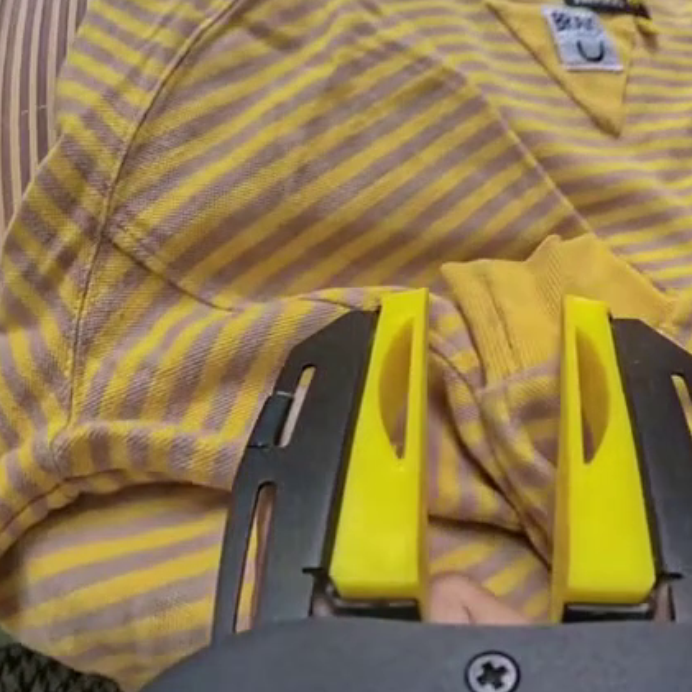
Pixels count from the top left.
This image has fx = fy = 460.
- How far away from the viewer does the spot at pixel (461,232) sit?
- 26.8 centimeters
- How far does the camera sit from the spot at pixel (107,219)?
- 22.6 centimeters
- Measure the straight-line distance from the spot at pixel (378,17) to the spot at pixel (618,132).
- 21.4 centimeters
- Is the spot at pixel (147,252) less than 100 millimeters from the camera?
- nope
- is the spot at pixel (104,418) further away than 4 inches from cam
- yep
